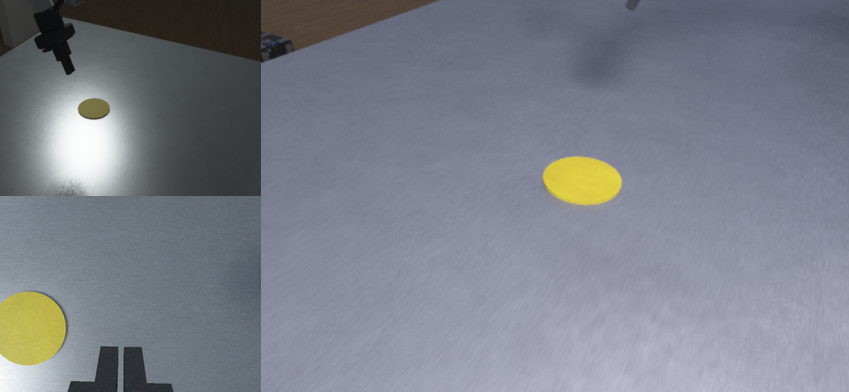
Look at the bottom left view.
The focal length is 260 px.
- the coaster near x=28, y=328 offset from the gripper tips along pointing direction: 15.2 cm
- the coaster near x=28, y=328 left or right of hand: left
